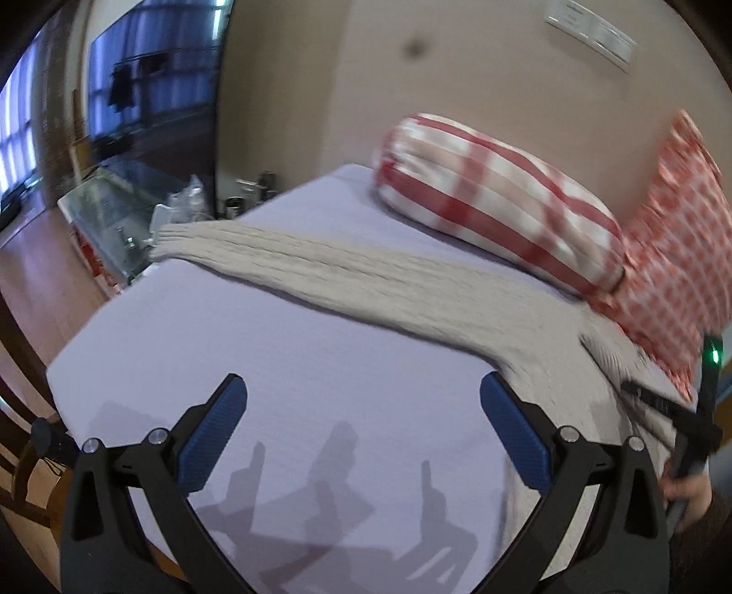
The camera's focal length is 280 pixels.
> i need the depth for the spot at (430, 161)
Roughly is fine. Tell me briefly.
Roughly 33 cm.
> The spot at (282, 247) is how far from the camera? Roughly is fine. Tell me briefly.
Looks like 27 cm.
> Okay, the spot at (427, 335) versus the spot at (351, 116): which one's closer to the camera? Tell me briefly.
Going with the spot at (427, 335).
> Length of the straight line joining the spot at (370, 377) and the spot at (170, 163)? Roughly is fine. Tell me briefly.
The distance is about 60 cm.
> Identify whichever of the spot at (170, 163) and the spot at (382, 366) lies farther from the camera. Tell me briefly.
the spot at (170, 163)
